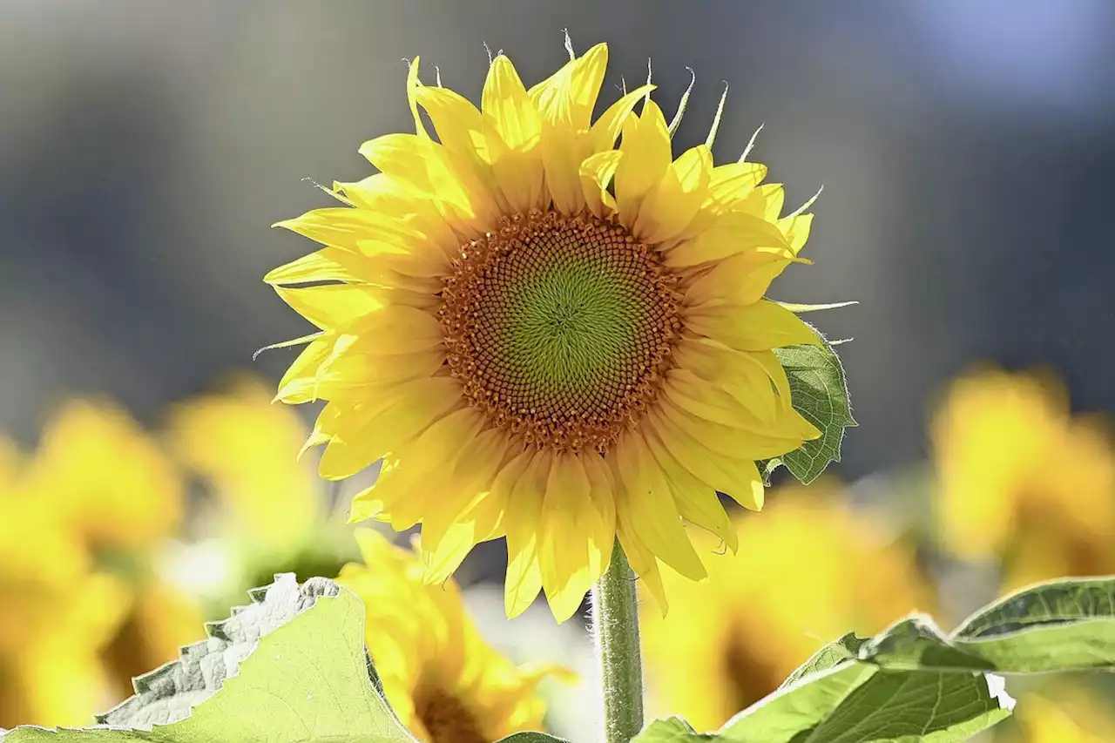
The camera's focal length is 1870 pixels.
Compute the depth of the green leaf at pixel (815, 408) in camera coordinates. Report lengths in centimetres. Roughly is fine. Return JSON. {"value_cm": 57}
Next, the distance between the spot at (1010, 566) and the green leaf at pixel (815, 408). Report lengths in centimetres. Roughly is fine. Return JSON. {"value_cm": 31}
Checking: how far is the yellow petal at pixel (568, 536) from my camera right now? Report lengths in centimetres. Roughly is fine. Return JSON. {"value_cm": 58}
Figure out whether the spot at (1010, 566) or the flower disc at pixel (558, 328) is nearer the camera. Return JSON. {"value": "flower disc at pixel (558, 328)"}
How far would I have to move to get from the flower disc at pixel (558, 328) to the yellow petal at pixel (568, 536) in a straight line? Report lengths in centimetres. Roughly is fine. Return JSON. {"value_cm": 8}
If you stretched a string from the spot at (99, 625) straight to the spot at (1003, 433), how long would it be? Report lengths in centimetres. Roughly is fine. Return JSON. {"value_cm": 44}
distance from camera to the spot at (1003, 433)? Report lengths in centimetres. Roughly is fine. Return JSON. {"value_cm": 90}
